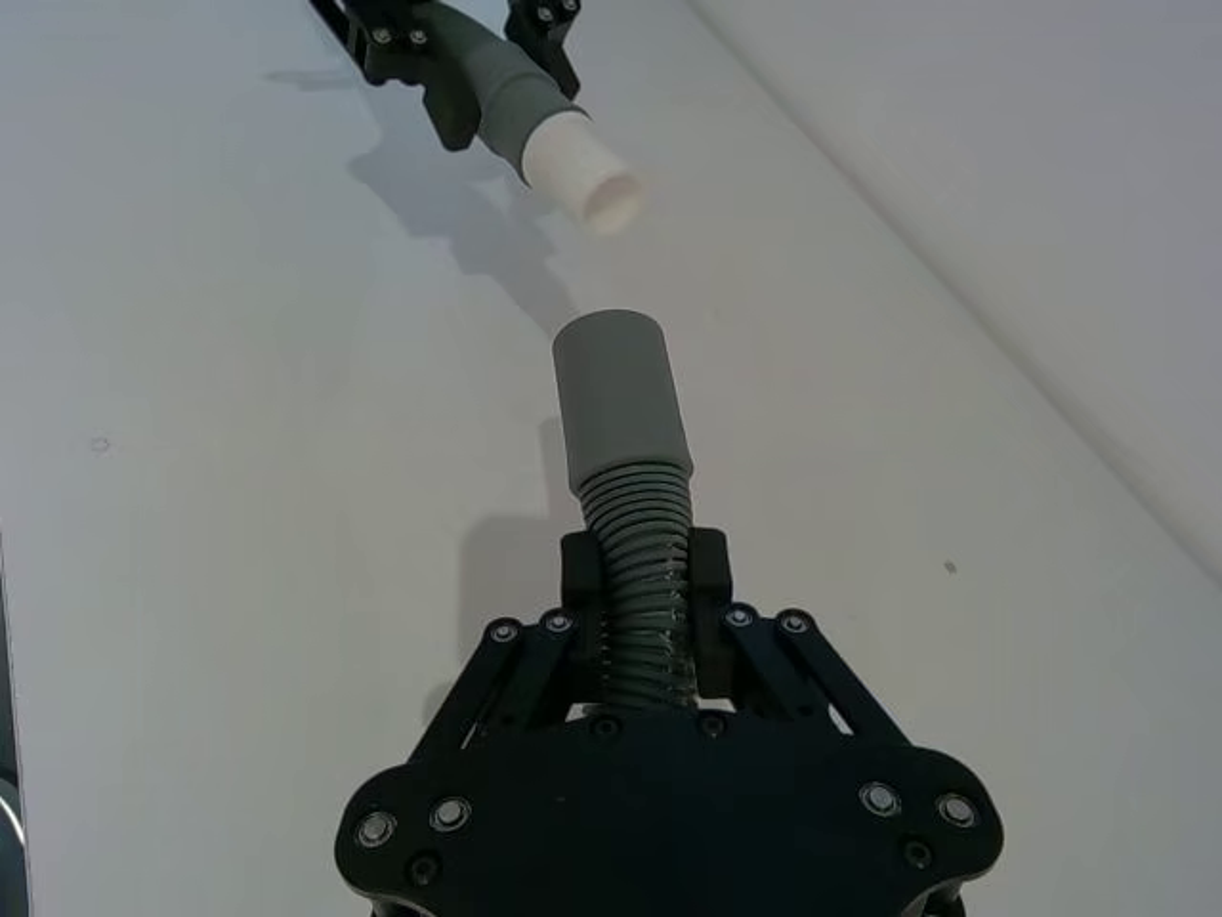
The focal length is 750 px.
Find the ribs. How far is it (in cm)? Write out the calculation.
Position in the image: (646, 547)
Edge pixels: (584, 518), (690, 504)
Size in the image = √((690 − 584)² + (518 − 504)²) = 107 px
Actual size ≈ 2.4 cm
Depth = focal length × actual size / size in the image = 750 × 2.4 / 107 = 16.8 cm
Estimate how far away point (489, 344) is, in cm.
32.4
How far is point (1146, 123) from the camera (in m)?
0.392
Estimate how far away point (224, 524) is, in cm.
24.9
